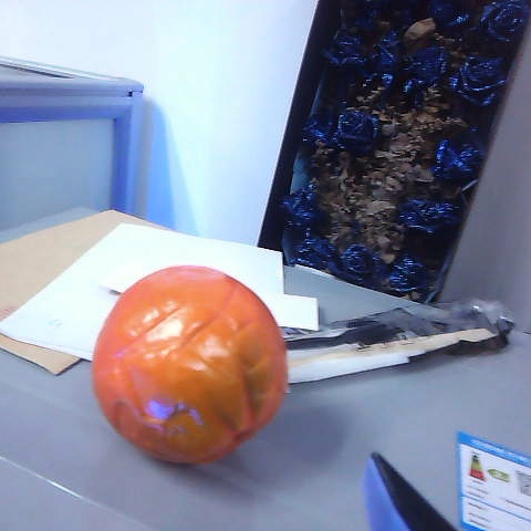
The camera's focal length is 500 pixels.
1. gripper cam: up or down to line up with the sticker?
Down.
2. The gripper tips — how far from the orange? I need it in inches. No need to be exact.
Approximately 3 inches.
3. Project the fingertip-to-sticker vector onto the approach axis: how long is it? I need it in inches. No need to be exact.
Approximately 3 inches.
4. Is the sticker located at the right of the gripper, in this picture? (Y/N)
Y.
